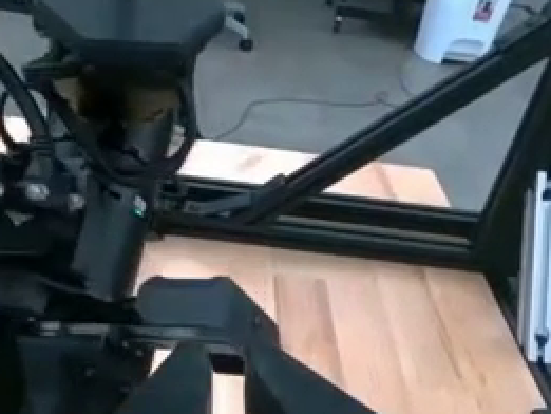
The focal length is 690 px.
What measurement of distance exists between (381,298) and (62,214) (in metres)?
0.395

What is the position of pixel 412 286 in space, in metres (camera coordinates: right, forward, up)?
(0.117, 0.619, -0.070)

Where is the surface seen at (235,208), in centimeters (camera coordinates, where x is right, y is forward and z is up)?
(-3.8, 61.3, -0.1)

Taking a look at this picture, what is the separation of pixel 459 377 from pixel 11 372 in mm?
372

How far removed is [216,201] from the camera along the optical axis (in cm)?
63.8

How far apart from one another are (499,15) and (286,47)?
3.493 ft

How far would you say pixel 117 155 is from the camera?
26.9 centimetres

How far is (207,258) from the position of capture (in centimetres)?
59.2

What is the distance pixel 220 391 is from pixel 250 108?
102.58 inches

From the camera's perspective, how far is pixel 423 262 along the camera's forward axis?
2.127 ft

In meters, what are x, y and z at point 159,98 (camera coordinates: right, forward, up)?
(-0.044, 0.256, 0.041)

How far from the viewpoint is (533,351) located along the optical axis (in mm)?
569

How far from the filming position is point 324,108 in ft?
10.418

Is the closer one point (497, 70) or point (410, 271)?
point (497, 70)

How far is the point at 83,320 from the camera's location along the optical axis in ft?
0.832

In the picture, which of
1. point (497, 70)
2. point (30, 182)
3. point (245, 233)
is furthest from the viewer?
point (245, 233)

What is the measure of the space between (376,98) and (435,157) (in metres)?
0.734

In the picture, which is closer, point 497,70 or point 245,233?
point 497,70

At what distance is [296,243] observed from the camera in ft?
2.062

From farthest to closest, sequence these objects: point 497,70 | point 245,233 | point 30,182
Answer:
point 245,233 → point 497,70 → point 30,182

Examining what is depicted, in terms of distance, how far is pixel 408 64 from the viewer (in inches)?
152.33

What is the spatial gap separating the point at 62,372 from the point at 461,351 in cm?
39.1
